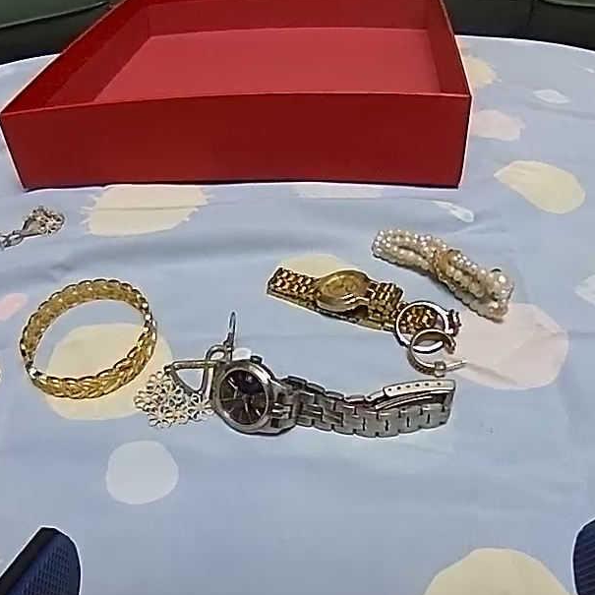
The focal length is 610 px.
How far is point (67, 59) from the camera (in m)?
0.327
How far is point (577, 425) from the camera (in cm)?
19.2
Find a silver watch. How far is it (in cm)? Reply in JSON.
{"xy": [321, 400], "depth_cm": 19.9}
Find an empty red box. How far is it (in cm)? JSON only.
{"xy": [243, 113], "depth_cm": 26.3}
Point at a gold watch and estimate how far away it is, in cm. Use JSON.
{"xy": [336, 292], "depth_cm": 23.0}
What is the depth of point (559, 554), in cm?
16.3
